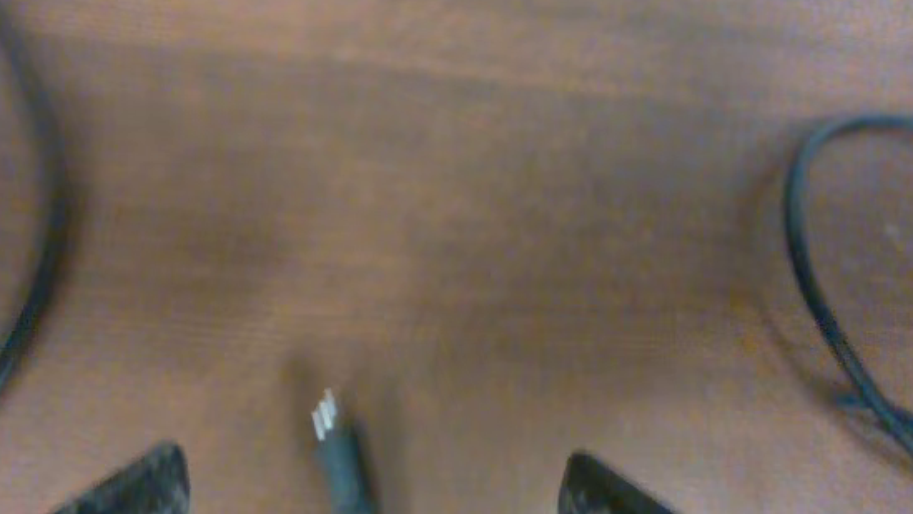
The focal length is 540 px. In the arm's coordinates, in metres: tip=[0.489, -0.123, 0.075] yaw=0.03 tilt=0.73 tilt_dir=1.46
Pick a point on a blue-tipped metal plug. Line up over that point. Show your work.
Blue-tipped metal plug: pixel (353, 503)
Going straight down, the gripper lands at: (349, 457)
Offset right in the picture ≈ 0.002 m
Offset up in the picture ≈ -0.014 m
Picture right, in the arm's axes = (cos(yaw), sin(yaw)) = (cos(0.03), sin(0.03)) = (1.000, 0.030)
Picture up, in the arm's axes = (-sin(yaw), cos(yaw)) = (-0.030, 1.000)
Move = offset right * picture right + offset up * picture up = 0.002 * (1.000, 0.030) + (-0.014) * (-0.030, 1.000) = (0.002, -0.014) m
New position = tip + move = (0.489, -0.123) + (0.002, -0.014) = (0.491, -0.137) m
Length of the move = sqrt(0.002^2 + (-0.014)^2) = 0.014 m
Already lined up (within 0.02 m)? 0.014 < 0.02, so yes
